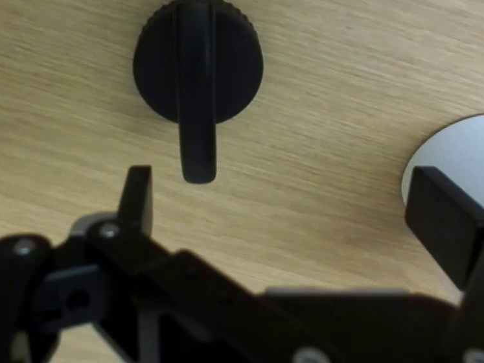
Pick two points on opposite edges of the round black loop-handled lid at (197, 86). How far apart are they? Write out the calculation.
Actual size ≈ 6.3 cm
Edge pixels: (133, 55), (243, 109)
Size in pixels = sqrt((243 - 133)^2 + (109 - 55)^2) = 123 px
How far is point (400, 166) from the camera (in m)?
0.302
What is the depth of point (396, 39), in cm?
25.8
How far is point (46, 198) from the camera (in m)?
0.324
